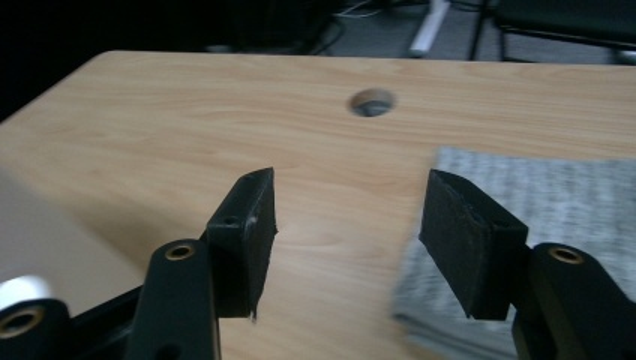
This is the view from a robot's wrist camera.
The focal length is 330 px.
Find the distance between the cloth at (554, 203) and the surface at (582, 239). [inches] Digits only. 1.1
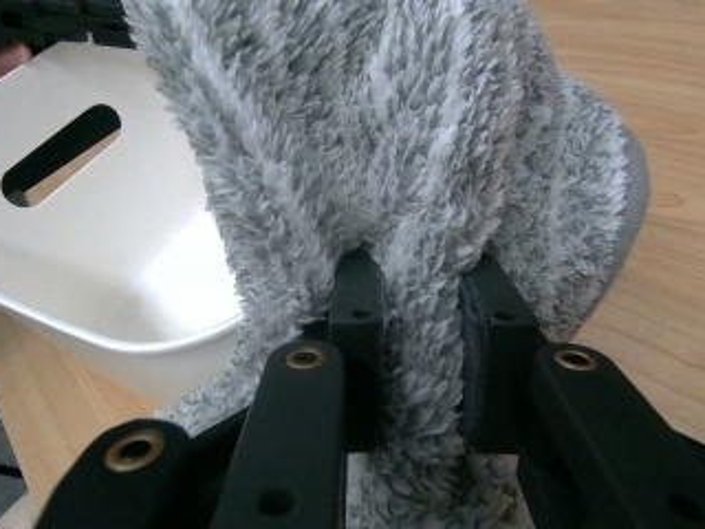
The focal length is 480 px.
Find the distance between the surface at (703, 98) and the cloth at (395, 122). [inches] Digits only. 12.8
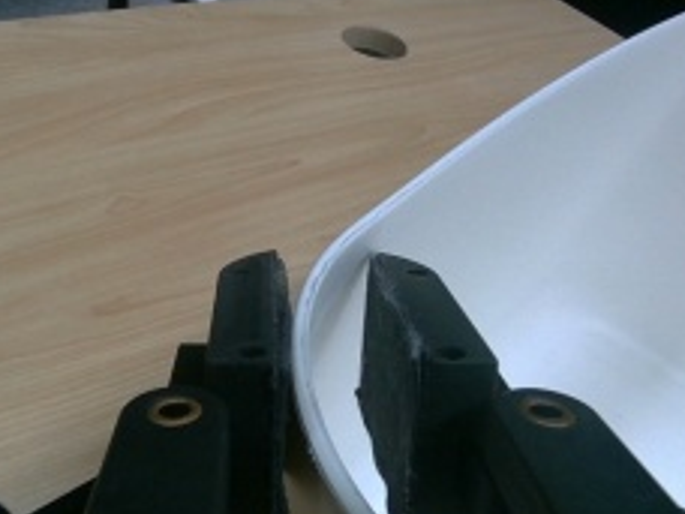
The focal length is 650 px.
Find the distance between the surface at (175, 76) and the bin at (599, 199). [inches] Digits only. 10.3
